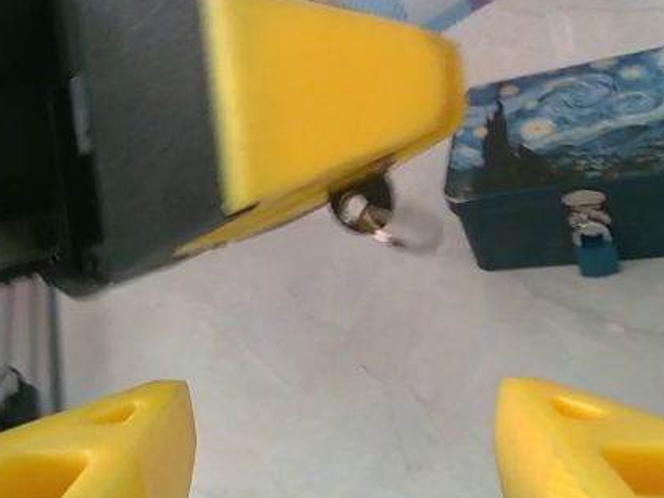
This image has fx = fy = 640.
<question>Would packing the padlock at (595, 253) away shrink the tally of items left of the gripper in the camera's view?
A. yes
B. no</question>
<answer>B</answer>
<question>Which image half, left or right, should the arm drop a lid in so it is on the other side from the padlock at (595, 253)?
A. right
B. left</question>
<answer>B</answer>
